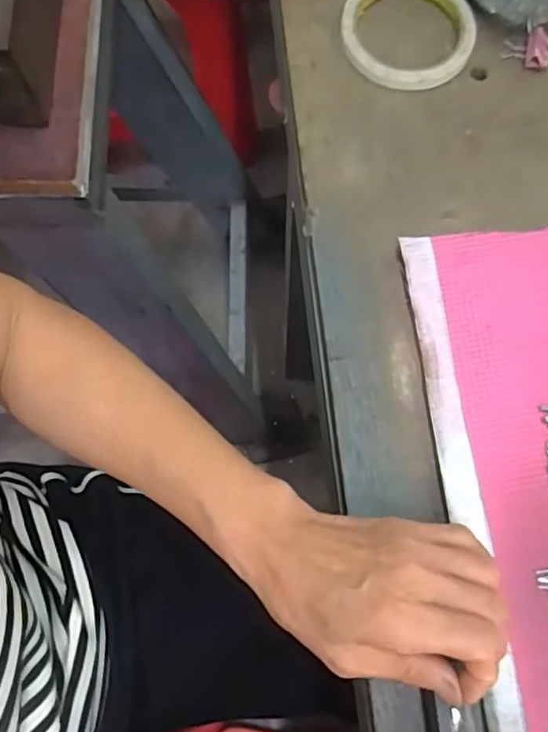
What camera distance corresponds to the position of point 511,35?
1.495ft

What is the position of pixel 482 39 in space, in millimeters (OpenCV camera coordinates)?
(153, -239, 453)

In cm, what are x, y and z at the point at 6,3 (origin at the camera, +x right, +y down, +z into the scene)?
(-17.3, -23.5, 41.0)

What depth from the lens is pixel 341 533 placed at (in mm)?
313

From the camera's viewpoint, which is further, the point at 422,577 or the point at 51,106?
the point at 51,106

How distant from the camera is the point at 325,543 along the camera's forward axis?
1.008 feet

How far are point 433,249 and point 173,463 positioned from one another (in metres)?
0.212

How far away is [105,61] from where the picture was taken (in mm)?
681

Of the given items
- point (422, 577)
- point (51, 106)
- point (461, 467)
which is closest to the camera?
point (422, 577)

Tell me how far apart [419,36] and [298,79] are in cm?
9.6

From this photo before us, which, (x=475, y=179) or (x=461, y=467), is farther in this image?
(x=475, y=179)

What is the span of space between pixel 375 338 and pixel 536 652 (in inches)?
7.91

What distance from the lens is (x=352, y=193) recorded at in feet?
1.389

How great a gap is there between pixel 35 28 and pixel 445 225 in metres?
0.329

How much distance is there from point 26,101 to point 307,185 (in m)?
0.212

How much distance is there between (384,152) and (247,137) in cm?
83.5

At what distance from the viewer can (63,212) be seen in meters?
0.502

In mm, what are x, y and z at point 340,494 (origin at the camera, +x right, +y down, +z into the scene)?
(40, 78, 368)

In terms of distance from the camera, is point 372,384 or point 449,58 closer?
point 372,384

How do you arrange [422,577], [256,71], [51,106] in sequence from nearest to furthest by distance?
[422,577], [51,106], [256,71]

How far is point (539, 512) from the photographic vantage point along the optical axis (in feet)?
1.143

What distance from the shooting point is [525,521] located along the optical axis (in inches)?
13.66

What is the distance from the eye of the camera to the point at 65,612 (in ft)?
1.320
